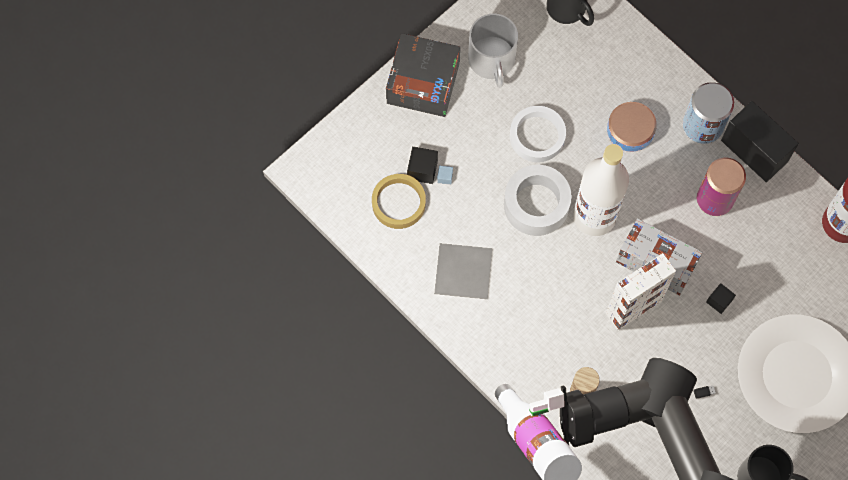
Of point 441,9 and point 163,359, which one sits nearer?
point 163,359

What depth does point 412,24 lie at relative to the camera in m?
3.847

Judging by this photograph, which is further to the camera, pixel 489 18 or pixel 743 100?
pixel 743 100

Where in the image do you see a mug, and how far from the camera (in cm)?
(570,11), 299.1 cm

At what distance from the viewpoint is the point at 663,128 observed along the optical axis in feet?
9.759

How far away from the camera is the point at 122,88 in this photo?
3.795m

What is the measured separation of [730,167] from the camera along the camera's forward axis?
2821 mm

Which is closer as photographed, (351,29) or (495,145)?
(495,145)

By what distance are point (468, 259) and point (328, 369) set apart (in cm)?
79.0

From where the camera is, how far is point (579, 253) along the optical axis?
2.900m

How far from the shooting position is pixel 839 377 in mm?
2822

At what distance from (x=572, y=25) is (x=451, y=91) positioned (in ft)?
0.857

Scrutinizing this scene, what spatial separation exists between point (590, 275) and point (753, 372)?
1.055 ft

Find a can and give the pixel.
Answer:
[721,186]

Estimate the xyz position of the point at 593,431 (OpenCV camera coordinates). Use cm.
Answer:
(25.4, 28.7, 250.1)

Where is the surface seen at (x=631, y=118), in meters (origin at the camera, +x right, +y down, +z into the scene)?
(0.366, -0.215, 2.943)

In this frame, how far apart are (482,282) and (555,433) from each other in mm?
492

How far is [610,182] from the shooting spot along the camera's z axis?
2.703 m

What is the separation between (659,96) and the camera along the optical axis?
9.824 feet
